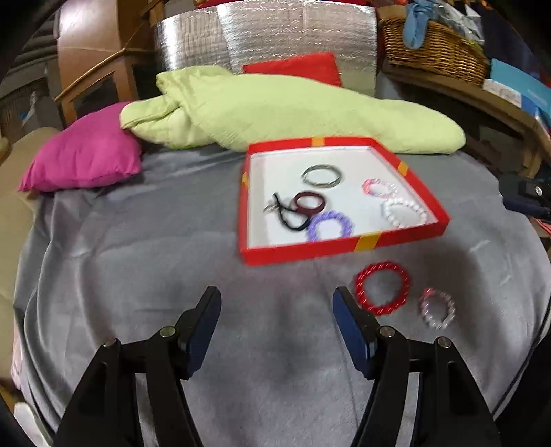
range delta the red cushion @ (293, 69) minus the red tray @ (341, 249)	46.3cm
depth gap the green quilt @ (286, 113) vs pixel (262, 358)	19.6cm
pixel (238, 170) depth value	39.1cm
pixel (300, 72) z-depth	68.8cm
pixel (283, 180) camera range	33.3cm
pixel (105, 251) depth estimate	26.2cm
